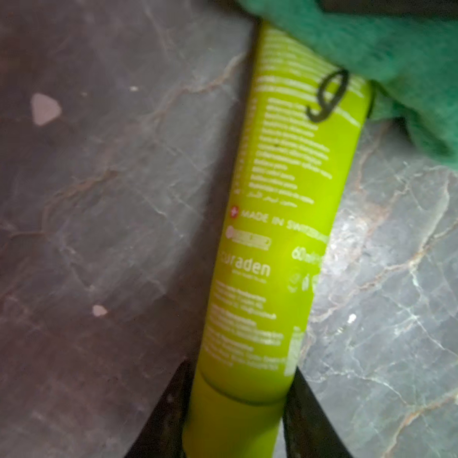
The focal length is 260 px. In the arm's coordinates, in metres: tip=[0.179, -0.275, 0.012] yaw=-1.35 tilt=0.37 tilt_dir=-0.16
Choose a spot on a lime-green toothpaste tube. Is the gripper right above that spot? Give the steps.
Lime-green toothpaste tube: at (281, 237)
Spot straight below the gripper: (237, 372)
Error right in the picture ≈ 0.009 m
Error up in the picture ≈ 0.050 m
Picture right, in the arm's axes = (cos(yaw), sin(yaw)) = (cos(-1.35), sin(-1.35)) = (0.219, -0.976)
Picture up, in the arm's axes = (-sin(yaw), cos(yaw)) = (0.976, 0.219)
Move = error right × picture right + error up × picture up = 0.009 × (0.219, -0.976) + 0.050 × (0.976, 0.219) = (0.051, 0.002) m
New position = tip + move = (0.179, -0.275) + (0.051, 0.002) = (0.230, -0.273) m
Distance to move = √(0.051² + 0.002²) = 0.051 m
Lined up (within 0.02 m)? 0.051 ≥ 0.02, so no
